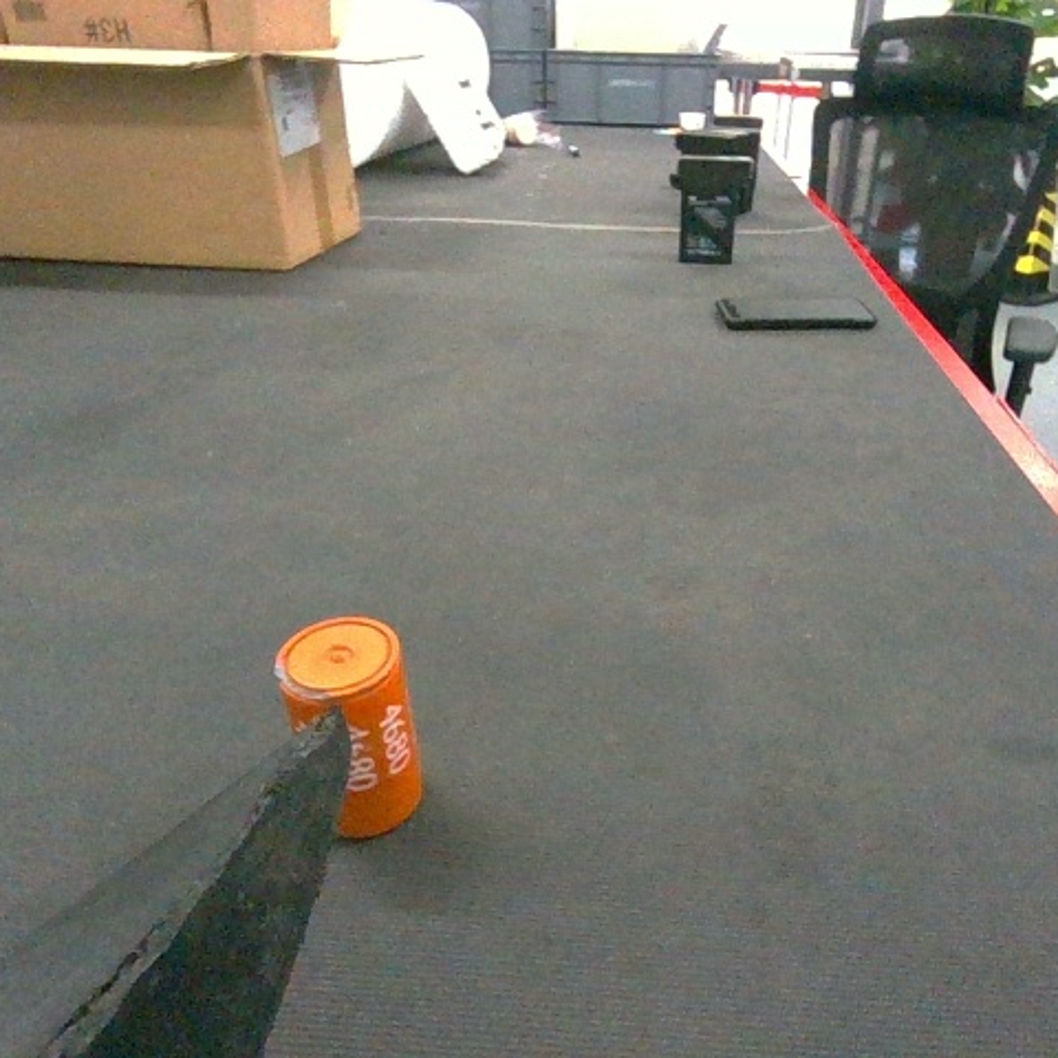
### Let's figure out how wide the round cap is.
The real-world width of the round cap is close to 44 mm.

